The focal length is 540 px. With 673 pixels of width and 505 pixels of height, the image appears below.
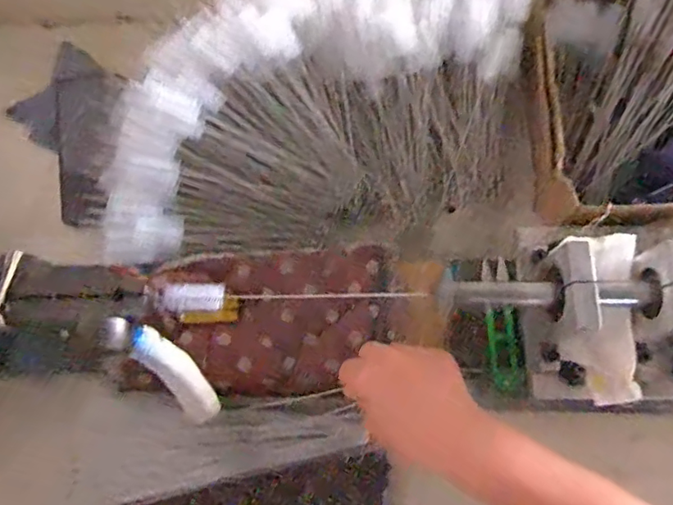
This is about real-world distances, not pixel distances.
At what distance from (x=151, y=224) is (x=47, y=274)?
0.356ft

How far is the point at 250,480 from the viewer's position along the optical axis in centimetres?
48.9

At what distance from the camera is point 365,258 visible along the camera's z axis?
49.2 centimetres

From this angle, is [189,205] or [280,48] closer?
[280,48]

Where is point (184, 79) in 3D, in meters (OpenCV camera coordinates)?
(-0.123, -0.141, 0.442)

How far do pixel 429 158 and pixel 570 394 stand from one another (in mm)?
249

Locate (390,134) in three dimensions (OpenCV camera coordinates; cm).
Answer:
(5.3, -11.4, 52.7)

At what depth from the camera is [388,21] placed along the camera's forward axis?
467 mm

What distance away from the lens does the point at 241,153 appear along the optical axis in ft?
1.648

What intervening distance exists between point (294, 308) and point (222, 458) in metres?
0.153

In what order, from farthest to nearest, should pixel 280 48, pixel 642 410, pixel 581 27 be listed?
pixel 581 27 > pixel 642 410 > pixel 280 48

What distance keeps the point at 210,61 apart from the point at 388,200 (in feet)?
0.699

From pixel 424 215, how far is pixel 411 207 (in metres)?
0.015

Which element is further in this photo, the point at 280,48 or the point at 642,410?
the point at 642,410

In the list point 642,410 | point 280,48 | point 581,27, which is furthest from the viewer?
point 581,27

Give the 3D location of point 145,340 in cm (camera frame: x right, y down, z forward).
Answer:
(-14.3, 6.6, 40.6)

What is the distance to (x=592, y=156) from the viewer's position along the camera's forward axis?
0.539 m

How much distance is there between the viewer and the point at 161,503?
49.0 cm

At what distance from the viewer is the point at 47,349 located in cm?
48.9

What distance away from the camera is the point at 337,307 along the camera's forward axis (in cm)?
48.0

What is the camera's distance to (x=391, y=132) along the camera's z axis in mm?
526

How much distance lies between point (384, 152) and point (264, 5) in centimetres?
17.5
